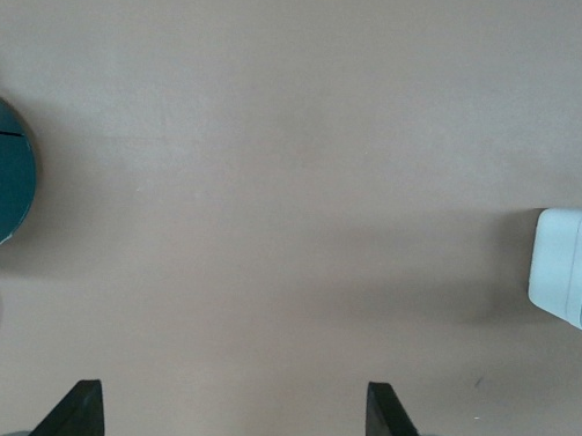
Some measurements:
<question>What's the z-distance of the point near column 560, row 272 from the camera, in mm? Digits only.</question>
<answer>582</answer>
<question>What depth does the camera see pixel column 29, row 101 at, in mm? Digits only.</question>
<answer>586</answer>
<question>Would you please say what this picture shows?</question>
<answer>It shows a mostly bare greyish-beige surface with a teal object and a pale object cut off at opposite sides, and two dark gripper tips at the bottom.</answer>
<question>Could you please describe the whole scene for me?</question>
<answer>The photo looks onto a plain, greyish-beige surface that is mostly empty. A dark teal object with a rounded edge is partly in view at the left, and a pale bluish-white object with rounded corners is partly in view at the right. Two dark gripper fingertips show at the bottom edge.</answer>
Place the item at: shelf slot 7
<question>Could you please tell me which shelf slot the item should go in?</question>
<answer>Shelf slot 7</answer>
